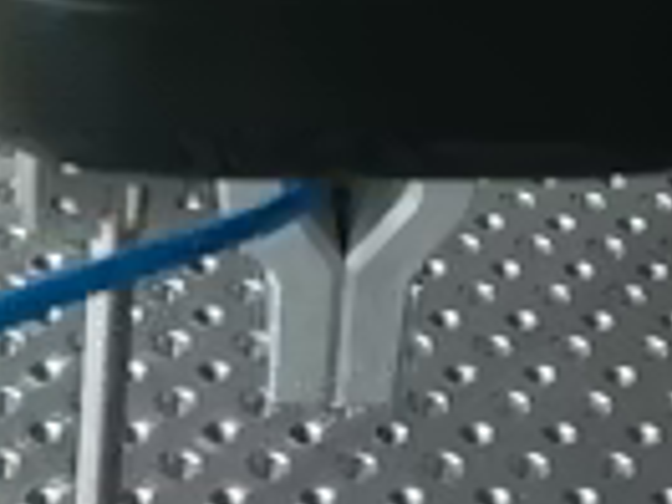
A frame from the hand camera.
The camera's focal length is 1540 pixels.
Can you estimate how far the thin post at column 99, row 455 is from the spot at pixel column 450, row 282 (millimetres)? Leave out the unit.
151
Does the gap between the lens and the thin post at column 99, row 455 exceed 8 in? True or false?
true
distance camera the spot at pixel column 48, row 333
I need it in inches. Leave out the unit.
14
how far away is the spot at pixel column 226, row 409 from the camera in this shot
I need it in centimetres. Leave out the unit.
36
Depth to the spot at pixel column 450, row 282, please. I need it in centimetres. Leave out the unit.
40
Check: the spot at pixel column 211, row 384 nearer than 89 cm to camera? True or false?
true
